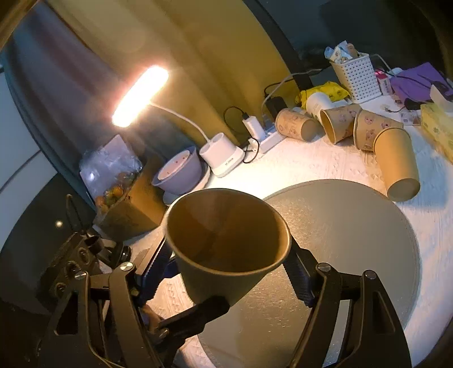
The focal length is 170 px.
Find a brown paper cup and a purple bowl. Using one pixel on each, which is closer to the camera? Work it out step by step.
Brown paper cup: pixel (227, 238), depth ~ 12.9 cm
Purple bowl: pixel (183, 180), depth ~ 46.0 cm
Depths: 12.9 < 46.0
Closer: brown paper cup
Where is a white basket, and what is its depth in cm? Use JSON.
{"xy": [350, 74], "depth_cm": 27.2}
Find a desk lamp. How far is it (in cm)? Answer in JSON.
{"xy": [219, 152], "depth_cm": 48.4}
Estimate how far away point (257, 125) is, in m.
0.42
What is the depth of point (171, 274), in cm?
15.4
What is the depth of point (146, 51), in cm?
30.8
